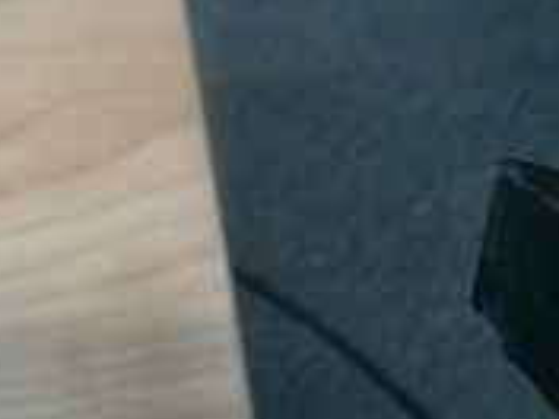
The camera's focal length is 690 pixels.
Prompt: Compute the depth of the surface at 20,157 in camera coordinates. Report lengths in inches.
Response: About 5.9 inches.

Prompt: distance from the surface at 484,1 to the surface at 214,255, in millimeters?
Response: About 1187 millimeters.

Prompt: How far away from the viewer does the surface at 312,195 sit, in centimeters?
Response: About 94.3 centimeters.

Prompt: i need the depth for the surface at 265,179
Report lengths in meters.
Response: About 0.951 meters.

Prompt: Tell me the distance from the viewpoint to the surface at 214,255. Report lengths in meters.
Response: About 0.141 meters.

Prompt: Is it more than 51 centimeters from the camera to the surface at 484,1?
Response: Yep.

